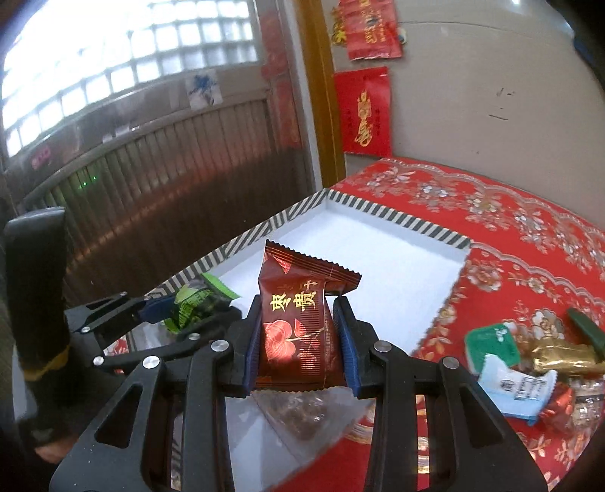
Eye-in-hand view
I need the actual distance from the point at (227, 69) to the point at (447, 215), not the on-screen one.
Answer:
52.8 cm
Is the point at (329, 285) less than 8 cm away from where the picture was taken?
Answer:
No
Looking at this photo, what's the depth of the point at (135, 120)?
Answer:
30.1 cm
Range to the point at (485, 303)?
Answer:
17.6 cm
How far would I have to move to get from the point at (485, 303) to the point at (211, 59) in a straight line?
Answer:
62.6 cm
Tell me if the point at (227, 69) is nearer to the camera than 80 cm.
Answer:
Yes
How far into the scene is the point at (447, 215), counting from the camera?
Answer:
30.4 cm
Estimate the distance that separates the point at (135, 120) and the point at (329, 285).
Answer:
44.9 cm
